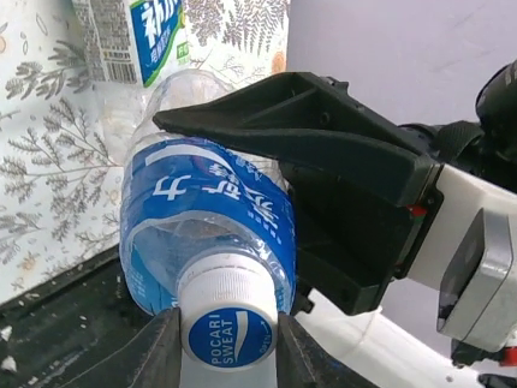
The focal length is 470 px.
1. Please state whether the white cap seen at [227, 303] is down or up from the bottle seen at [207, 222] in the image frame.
down
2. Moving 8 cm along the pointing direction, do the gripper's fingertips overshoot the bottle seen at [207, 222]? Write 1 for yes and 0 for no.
1
